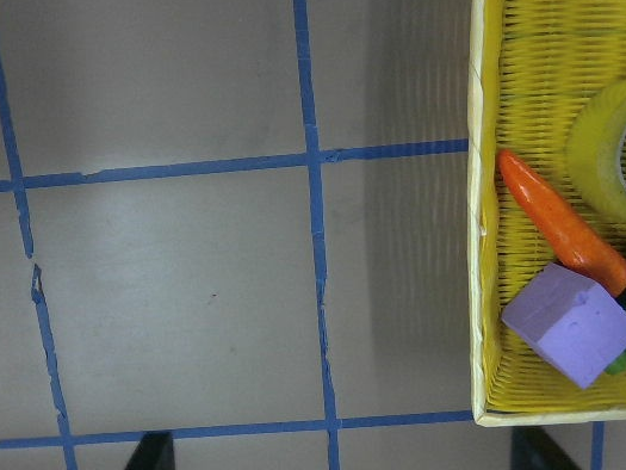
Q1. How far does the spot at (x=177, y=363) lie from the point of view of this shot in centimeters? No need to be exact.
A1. 49

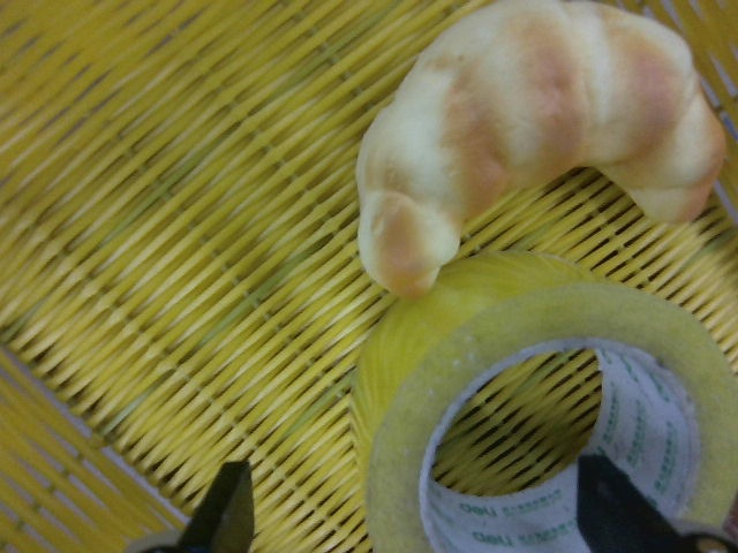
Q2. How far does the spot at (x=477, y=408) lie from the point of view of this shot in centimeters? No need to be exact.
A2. 19

